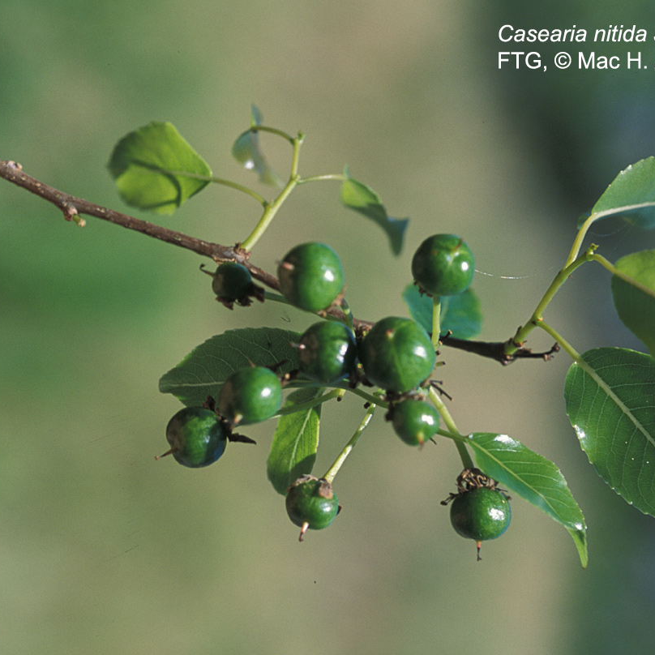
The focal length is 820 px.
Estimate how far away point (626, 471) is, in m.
0.105
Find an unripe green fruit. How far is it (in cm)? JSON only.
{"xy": [396, 354], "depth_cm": 8.7}
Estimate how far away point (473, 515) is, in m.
0.100
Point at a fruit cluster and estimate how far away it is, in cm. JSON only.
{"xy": [342, 369], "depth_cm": 8.9}
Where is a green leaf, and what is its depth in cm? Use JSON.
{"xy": [649, 436], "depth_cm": 10.4}
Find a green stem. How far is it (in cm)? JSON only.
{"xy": [280, 195], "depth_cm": 11.0}
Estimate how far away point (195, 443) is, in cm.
9.3
